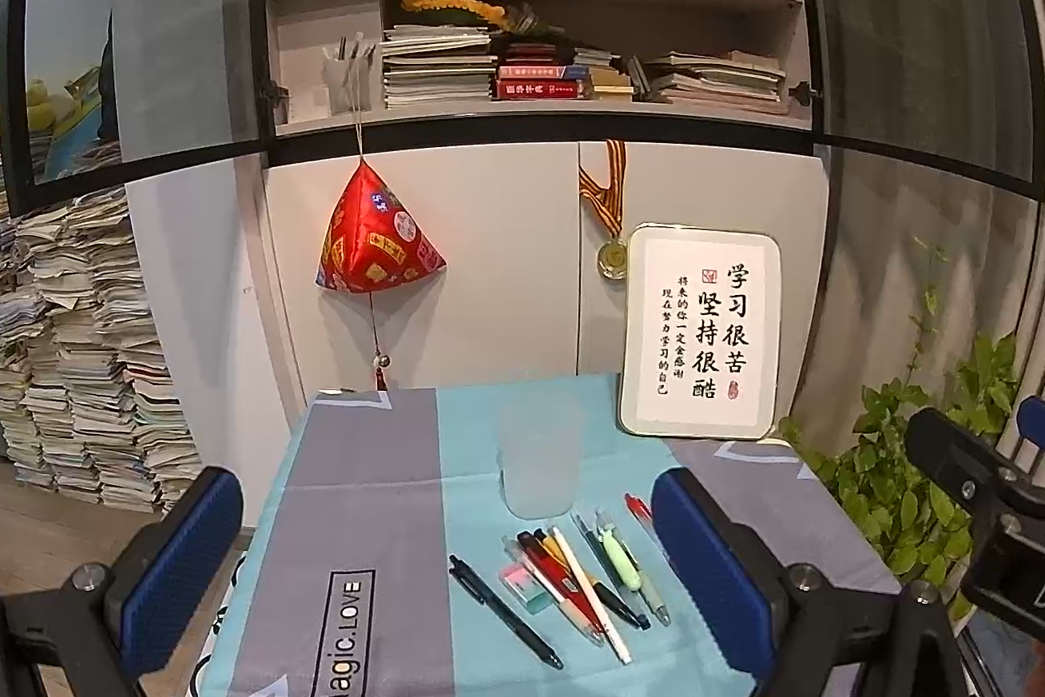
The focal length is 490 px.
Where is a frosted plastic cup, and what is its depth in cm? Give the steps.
Position in the image: (541, 421)
Endpoints: (499, 454), (582, 454)
Span in pixels = 582 − 499 = 83 px
Physical span ≈ 7.2 cm
Distance from the camera = focal length × physical span / span in pixels = 490 × 7.2 / 83 = 42.5 cm
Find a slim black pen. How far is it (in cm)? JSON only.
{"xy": [461, 572], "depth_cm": 37.6}
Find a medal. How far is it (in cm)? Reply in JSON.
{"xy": [603, 201], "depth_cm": 75.5}
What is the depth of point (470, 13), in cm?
73.7
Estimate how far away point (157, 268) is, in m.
0.74
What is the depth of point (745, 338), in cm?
49.2
